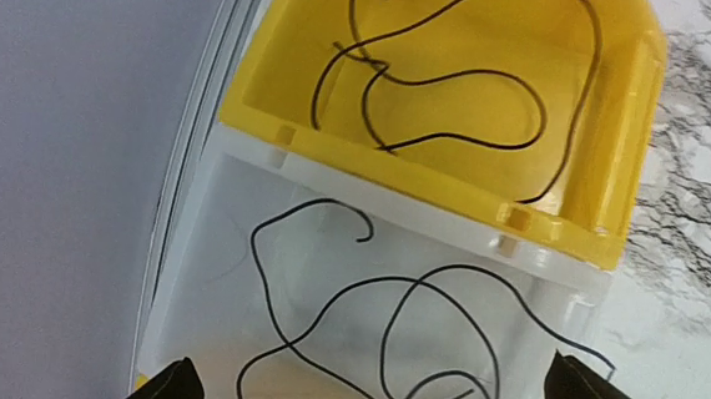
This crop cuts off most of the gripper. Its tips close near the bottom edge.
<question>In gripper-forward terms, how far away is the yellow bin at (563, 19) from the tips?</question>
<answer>about 13.5 centimeters</answer>
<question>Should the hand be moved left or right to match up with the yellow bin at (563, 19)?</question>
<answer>right</answer>
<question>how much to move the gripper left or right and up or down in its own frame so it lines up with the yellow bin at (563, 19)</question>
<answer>right: 9.4 centimeters, then up: 7.8 centimeters</answer>
